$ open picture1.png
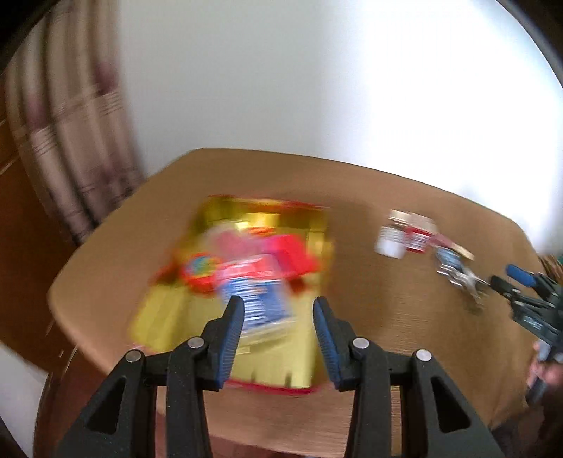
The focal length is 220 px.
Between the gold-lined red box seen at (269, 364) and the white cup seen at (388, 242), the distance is 222 mm.
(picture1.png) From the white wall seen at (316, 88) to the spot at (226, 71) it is 242 mm.
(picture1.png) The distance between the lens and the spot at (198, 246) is 277 mm.
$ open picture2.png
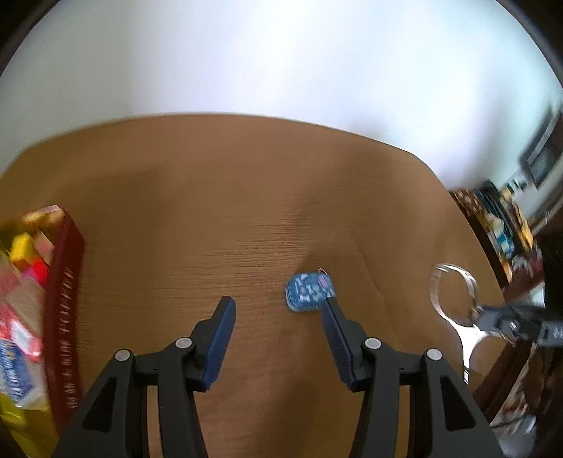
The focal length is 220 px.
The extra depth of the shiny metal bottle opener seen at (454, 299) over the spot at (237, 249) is 36 mm.
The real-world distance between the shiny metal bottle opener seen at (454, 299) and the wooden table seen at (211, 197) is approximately 397 mm.
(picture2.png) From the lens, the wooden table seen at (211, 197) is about 250 mm away.
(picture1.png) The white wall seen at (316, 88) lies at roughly 415 mm from the camera.
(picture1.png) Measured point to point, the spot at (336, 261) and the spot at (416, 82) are 463 mm apart.
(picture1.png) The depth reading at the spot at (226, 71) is 425 mm.
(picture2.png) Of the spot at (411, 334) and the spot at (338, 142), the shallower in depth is the spot at (411, 334).
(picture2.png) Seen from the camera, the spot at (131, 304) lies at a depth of 157 mm.
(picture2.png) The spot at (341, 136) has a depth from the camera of 459 mm.
